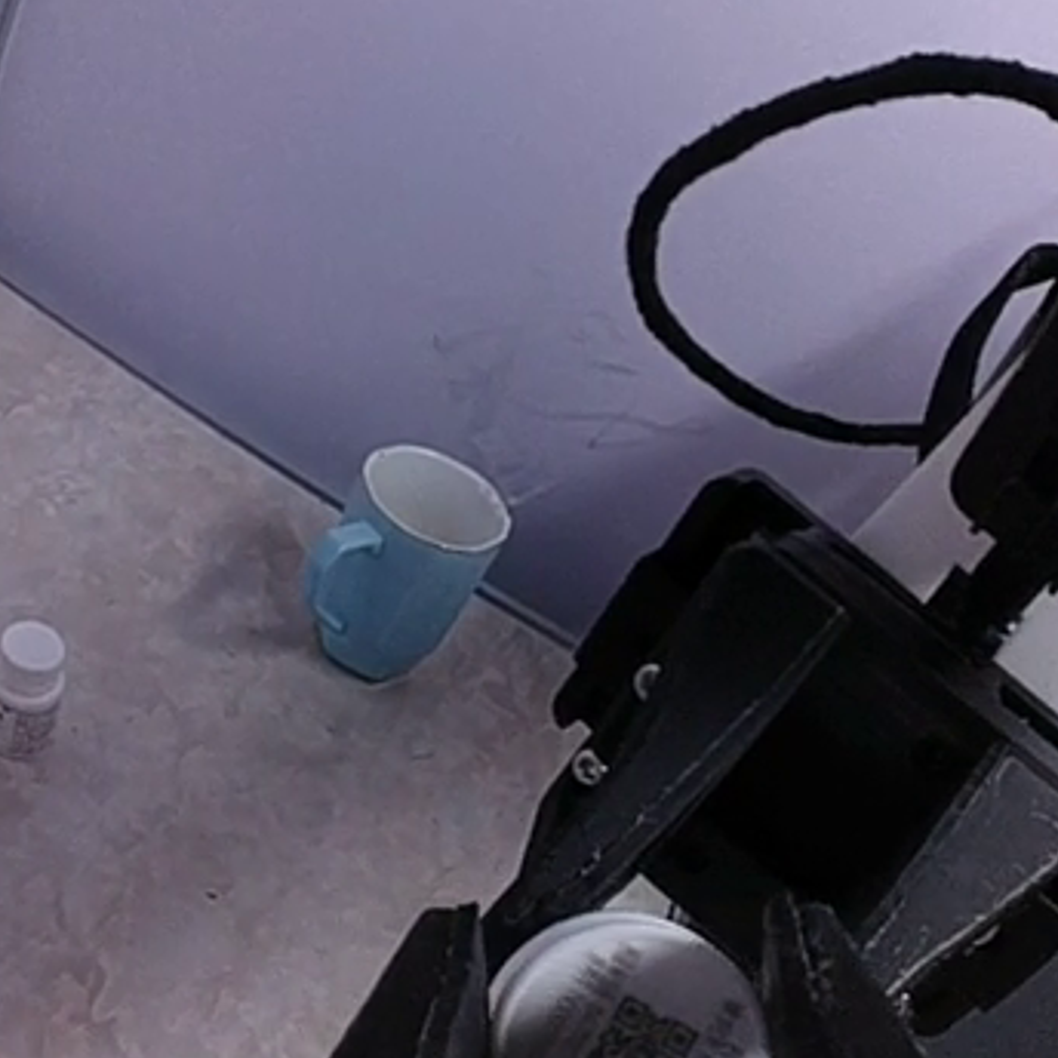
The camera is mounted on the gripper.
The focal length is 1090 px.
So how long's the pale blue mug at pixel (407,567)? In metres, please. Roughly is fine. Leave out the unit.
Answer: 0.13
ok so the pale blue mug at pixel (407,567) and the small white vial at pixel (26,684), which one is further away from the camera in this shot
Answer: pale blue mug
